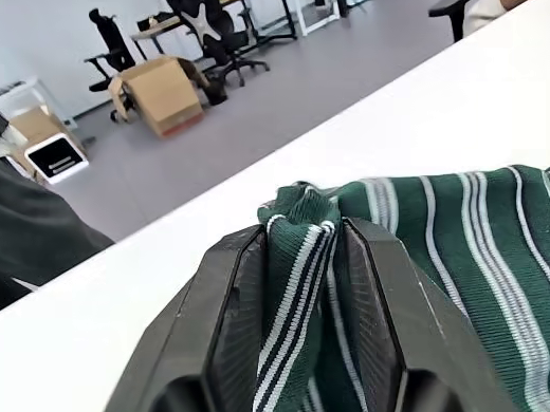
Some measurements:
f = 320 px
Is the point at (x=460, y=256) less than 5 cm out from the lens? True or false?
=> False
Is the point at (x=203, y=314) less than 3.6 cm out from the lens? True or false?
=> False
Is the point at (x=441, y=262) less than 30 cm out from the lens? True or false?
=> True
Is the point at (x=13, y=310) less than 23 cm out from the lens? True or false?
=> False
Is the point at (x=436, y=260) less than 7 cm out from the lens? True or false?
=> False
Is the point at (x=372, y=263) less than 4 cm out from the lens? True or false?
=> False
